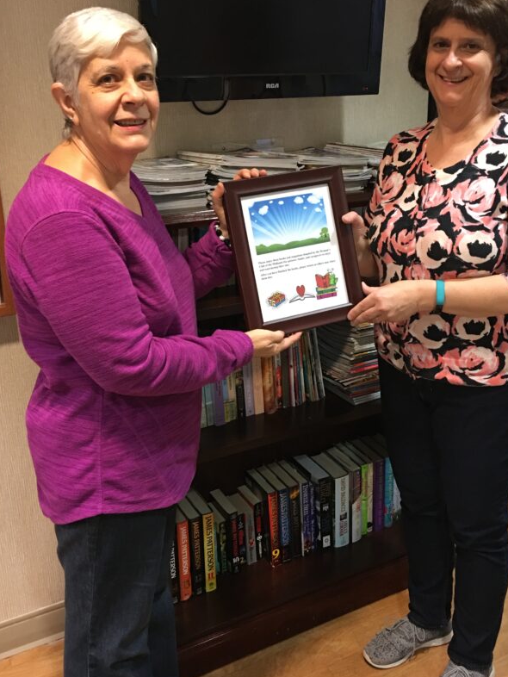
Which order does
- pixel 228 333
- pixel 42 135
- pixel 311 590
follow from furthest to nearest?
pixel 311 590 > pixel 42 135 > pixel 228 333

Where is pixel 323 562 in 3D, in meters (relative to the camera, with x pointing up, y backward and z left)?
(-0.65, -2.12, -0.20)

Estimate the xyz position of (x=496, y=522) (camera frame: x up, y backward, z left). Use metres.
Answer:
(-0.42, -1.67, -0.56)

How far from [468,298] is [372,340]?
609 millimetres

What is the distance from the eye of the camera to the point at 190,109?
1848mm

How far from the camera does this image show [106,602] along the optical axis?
4.49ft

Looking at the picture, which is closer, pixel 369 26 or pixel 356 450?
pixel 369 26

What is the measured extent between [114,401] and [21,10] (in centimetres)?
94

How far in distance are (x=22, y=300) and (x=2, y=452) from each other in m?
0.79

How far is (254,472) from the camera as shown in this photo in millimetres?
2148

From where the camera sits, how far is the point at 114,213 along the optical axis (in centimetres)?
121

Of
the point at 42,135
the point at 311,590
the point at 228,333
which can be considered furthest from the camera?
the point at 311,590

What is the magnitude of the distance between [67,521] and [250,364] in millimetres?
726

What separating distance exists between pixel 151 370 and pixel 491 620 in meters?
1.10

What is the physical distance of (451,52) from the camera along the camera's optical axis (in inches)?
57.3

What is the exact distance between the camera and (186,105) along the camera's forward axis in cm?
184

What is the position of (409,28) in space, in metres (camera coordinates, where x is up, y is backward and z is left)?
(0.90, -2.05, -0.45)

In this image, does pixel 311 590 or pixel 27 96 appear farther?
pixel 311 590

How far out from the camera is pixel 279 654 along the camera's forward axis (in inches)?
78.5

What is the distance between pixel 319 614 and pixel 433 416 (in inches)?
30.0

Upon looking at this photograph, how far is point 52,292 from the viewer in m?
1.15

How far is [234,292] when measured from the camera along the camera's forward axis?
1.85 metres
